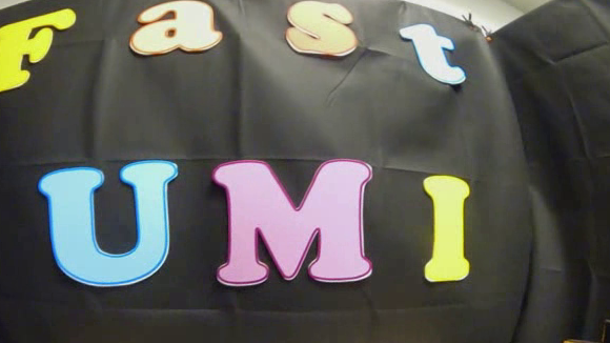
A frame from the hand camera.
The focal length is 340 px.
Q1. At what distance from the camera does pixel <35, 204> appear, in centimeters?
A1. 62.5

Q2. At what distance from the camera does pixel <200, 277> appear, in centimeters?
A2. 67.9

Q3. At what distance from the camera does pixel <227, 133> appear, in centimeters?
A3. 76.2

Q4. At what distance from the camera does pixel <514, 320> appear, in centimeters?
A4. 82.1

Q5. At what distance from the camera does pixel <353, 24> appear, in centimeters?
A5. 94.0

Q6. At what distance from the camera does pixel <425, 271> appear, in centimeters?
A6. 78.7

